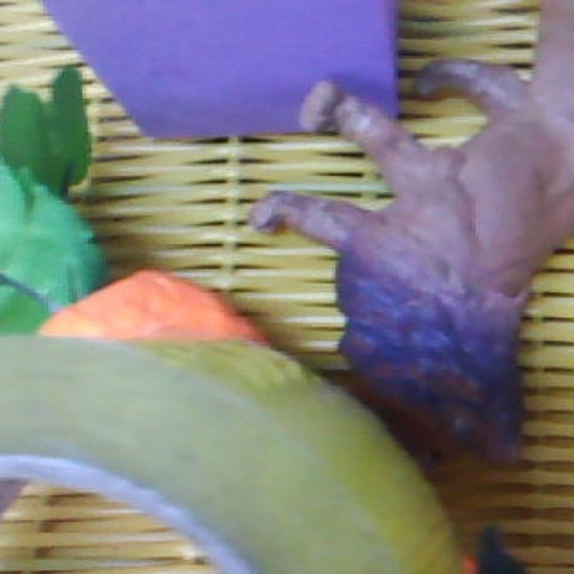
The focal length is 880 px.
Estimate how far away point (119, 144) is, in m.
0.207
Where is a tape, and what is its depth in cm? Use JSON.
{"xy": [214, 438], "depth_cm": 9.8}
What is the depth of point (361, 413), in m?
0.130
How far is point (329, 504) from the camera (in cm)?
9.9
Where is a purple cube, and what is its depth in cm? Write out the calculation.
Position in the image: (201, 58)
Edge pixels: (86, 60), (395, 60)
Size in the image = 395 - 86 = 309 px
True size ≈ 5.9 cm
Distance from the camera = focal length · true size / size in the image = 880 · 5.9 / 309 = 16.8 cm
